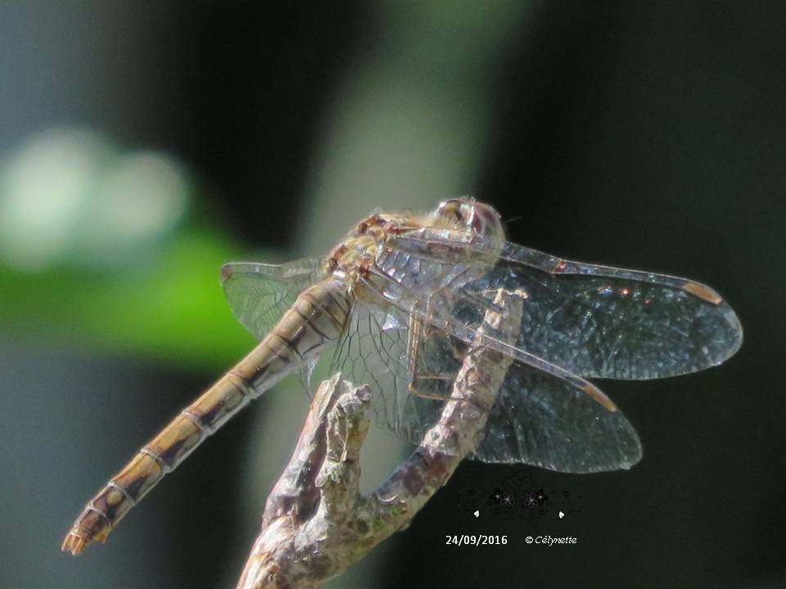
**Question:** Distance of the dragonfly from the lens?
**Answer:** 6.9 centimeters, roughly.

